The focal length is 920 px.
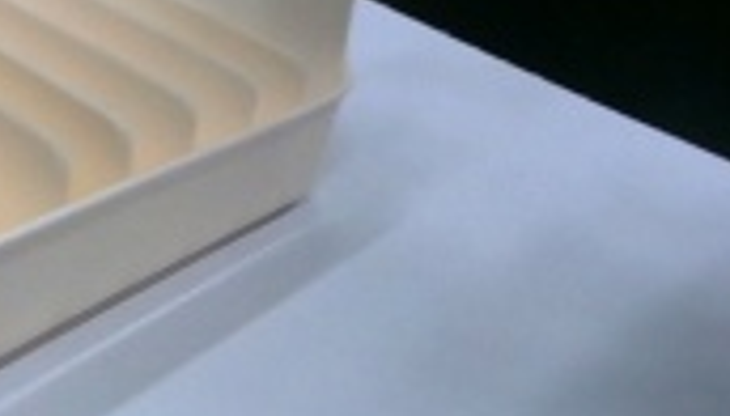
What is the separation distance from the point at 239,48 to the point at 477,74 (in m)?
0.210

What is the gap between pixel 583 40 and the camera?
0.675m

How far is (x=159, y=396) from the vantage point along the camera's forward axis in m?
0.255

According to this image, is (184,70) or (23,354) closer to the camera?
(23,354)

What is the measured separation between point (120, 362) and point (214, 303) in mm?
41

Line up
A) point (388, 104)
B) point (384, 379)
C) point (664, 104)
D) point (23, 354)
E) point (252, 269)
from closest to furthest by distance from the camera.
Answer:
point (23, 354) < point (384, 379) < point (252, 269) < point (388, 104) < point (664, 104)

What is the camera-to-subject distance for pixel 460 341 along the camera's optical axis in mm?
304

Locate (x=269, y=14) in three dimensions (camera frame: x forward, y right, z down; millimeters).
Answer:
(349, -36, -73)

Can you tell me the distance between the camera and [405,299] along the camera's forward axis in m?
0.317

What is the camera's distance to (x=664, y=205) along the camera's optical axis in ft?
1.363

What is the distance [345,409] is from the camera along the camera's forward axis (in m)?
0.266

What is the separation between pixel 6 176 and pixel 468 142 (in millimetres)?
233

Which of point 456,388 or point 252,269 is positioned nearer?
point 456,388

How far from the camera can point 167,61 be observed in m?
0.299

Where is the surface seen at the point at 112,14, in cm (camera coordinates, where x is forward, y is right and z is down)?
(31.1, -8.6, -6.6)

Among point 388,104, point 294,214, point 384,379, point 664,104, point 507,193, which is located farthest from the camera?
point 664,104

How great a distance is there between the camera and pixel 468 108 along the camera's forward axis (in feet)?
1.500

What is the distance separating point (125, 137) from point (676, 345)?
0.203 metres

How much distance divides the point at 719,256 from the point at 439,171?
121 millimetres

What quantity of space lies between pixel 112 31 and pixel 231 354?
119 millimetres

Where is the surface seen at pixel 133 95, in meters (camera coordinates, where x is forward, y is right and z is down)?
(0.273, -0.069, -0.033)

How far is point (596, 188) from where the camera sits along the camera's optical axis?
1.360 ft

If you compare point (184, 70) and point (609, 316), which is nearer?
point (184, 70)
